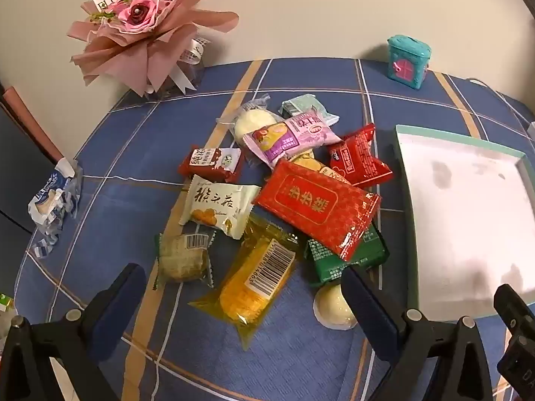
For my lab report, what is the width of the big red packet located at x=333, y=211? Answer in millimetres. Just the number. 54
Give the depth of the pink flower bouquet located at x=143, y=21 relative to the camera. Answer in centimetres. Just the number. 26.9
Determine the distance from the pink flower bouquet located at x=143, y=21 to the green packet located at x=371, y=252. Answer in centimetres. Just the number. 44.3
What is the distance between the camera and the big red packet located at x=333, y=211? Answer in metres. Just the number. 0.182
